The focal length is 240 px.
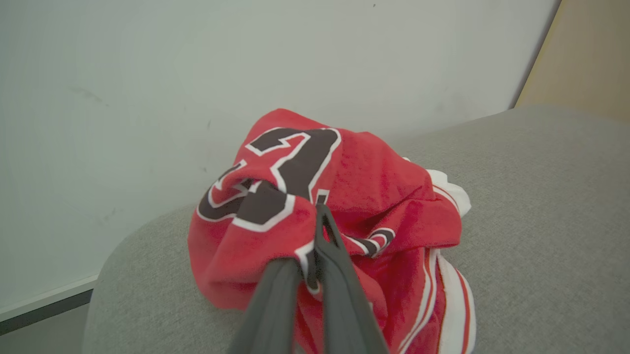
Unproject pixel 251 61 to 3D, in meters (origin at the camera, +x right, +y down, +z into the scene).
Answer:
(-0.110, -0.241, 0.421)

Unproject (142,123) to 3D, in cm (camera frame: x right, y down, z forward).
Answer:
(-28.8, -12.5, 39.7)

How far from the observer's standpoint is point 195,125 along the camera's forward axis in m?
0.44

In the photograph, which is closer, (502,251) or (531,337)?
(531,337)

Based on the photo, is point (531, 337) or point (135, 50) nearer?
point (531, 337)

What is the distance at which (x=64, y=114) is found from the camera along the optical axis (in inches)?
13.41

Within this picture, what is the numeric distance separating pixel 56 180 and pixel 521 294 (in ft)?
2.04

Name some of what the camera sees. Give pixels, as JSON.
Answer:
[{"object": "numbered jersey", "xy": [383, 197]}]

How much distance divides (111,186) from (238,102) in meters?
0.28

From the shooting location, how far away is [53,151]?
0.36m

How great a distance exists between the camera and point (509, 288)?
0.15 m

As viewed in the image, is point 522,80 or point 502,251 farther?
point 522,80

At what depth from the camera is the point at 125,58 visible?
1.116ft

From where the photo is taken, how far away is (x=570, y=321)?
5.41 inches

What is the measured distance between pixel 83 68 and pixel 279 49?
30.0 centimetres

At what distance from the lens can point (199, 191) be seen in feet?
1.68

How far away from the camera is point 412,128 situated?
71.0 centimetres

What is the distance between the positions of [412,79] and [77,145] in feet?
2.34
